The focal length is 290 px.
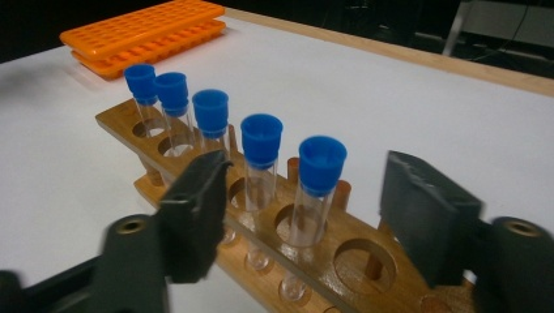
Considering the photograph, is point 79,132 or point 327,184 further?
point 79,132

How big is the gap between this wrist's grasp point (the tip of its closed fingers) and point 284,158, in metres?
0.168

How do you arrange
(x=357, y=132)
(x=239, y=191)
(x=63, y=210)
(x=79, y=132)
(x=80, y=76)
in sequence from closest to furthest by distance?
(x=239, y=191), (x=63, y=210), (x=357, y=132), (x=79, y=132), (x=80, y=76)

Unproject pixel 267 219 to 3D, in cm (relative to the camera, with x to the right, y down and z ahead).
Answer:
(-0.4, 2.9, 12.7)

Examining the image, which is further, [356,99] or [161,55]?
[161,55]

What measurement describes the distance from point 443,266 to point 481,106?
33.5 centimetres

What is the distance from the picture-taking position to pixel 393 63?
1.358 ft

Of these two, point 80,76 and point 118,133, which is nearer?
point 118,133

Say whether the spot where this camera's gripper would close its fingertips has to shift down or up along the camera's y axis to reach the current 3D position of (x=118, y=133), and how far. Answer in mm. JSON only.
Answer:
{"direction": "up", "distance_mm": 21}

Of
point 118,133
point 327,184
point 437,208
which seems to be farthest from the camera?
point 118,133

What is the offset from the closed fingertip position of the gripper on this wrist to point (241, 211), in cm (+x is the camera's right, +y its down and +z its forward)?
(-2.5, 1.9, 1.9)

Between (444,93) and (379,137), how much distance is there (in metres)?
0.129

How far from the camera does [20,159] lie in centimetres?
30.0

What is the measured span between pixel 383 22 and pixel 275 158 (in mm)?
2257

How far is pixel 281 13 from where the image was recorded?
1.597 m

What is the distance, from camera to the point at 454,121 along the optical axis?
0.308 m

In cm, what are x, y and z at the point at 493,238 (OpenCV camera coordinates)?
(4.8, 1.8, 6.2)

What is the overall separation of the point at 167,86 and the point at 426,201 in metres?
0.122

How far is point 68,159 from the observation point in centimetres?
29.6

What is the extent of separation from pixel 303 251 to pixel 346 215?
0.026 meters

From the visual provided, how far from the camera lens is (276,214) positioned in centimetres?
12.9

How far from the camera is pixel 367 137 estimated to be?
297 mm

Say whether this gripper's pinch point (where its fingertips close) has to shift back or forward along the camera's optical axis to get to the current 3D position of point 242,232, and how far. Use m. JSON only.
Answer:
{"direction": "forward", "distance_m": 0.018}

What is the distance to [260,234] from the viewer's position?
0.122 m

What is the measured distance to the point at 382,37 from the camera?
2.033 metres

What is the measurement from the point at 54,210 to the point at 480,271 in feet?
0.996

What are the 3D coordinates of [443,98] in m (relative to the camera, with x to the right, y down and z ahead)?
(0.203, -0.070, 0.343)
